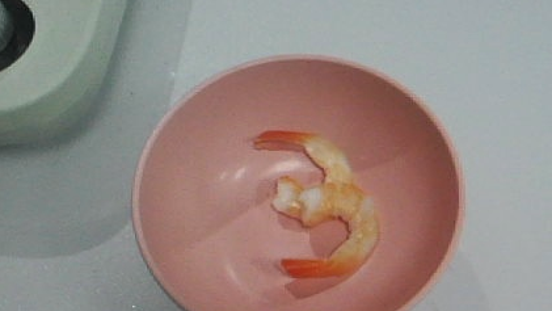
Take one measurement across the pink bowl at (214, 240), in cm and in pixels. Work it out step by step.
Physical size: about 13.5 cm
Edges: (133, 202), (463, 202)
Size in the image = 463 - 133 = 330 px
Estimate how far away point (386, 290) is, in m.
0.288
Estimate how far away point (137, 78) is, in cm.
36.1
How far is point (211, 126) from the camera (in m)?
0.299
